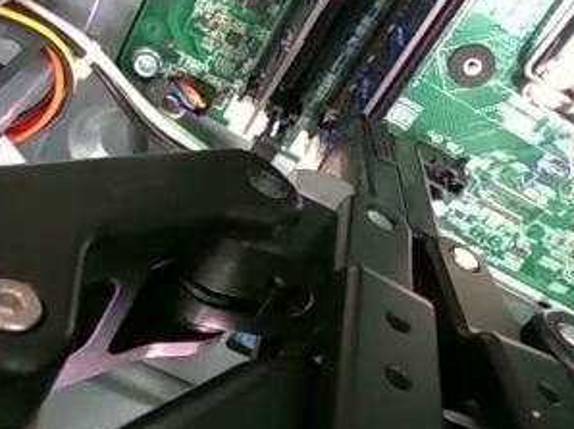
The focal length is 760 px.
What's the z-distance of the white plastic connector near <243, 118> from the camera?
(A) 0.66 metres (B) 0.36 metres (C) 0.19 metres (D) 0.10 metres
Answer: C
